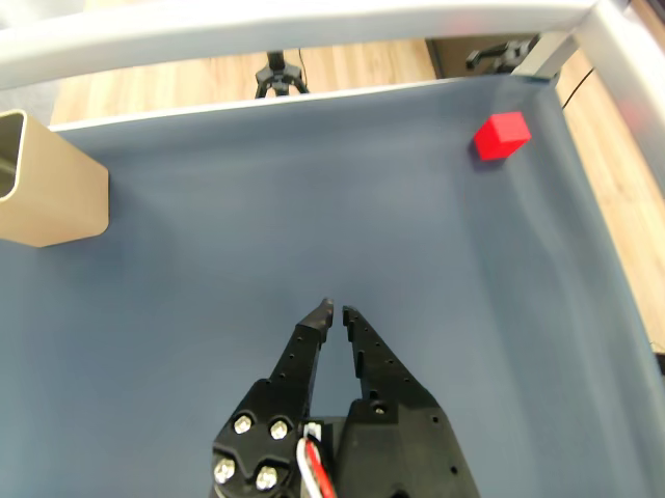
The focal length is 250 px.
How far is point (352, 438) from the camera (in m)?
0.07
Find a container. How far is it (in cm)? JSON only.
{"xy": [49, 184], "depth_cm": 20.3}
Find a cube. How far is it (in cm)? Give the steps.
Pixel: (502, 135)
Edges: (487, 120), (513, 152)
Apparent size = sqrt((513 - 487)^2 + (152 - 120)^2) = 41 px
Real size ≈ 4.5 cm
Depth = focal length * real size / apparent size = 250 * 4.5 / 41 = 27.4 cm
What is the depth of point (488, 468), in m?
0.21
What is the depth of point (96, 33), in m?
0.19
